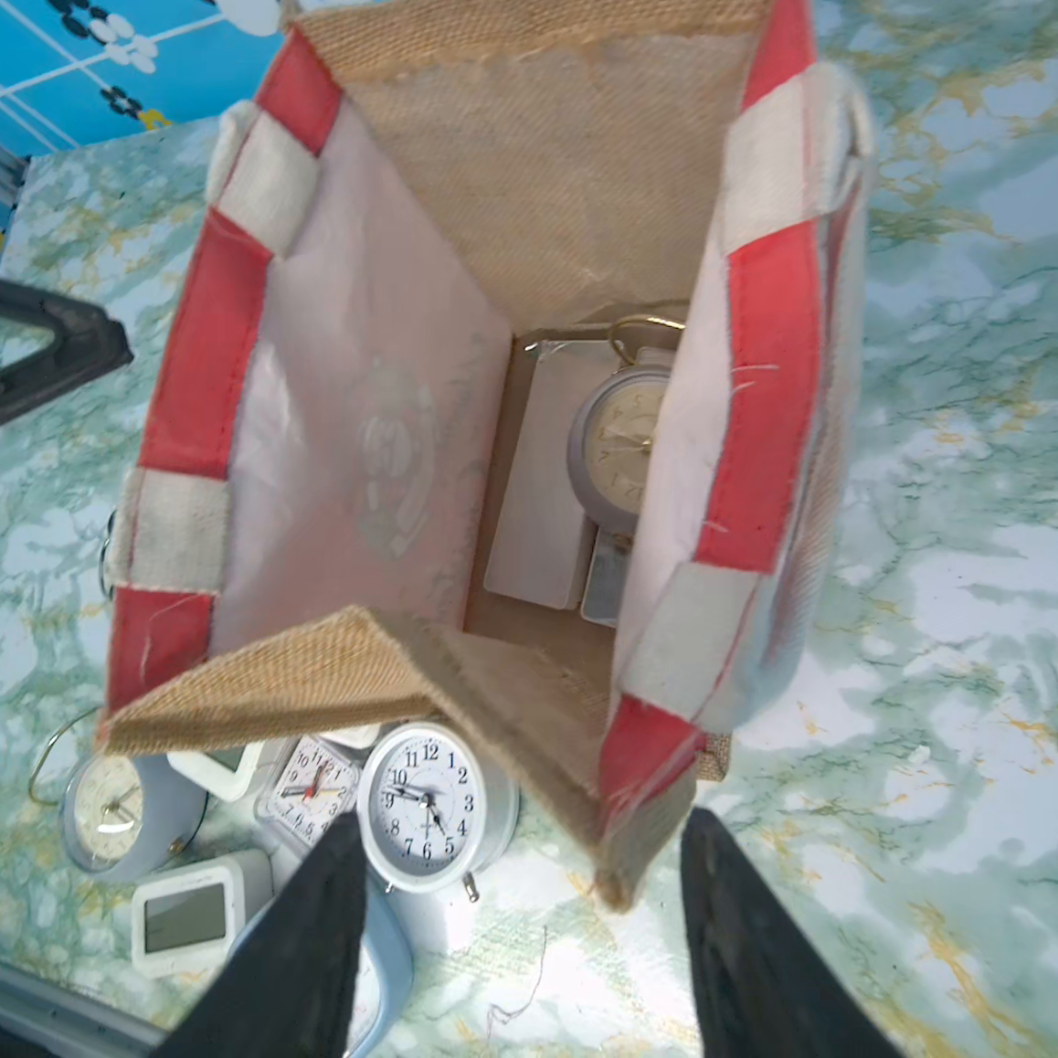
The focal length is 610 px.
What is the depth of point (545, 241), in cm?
31.1
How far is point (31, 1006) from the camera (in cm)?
42.2
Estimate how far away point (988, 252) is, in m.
0.358
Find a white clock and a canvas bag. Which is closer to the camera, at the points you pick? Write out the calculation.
White clock: pixel (436, 797), depth: about 33.8 cm
Canvas bag: pixel (502, 157), depth: about 26.0 cm
Compare the depths: 26.0 < 33.8
Closer to the camera: canvas bag
